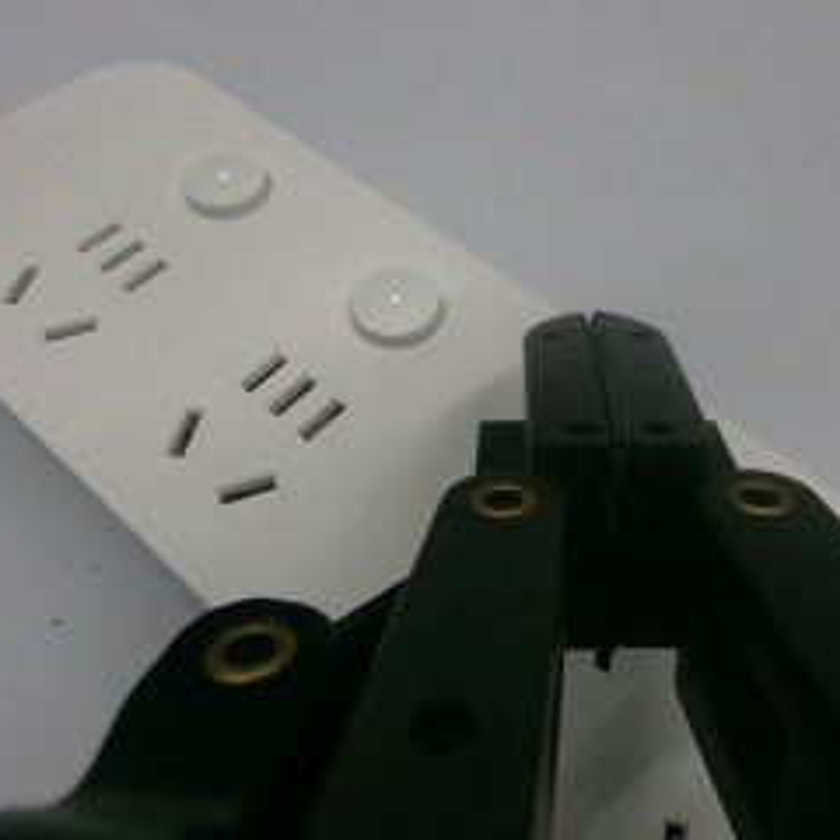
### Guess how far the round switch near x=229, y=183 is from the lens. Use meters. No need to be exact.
0.13m

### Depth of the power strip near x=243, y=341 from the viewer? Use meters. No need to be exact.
0.12m

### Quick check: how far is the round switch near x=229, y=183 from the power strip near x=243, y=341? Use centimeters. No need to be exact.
3cm

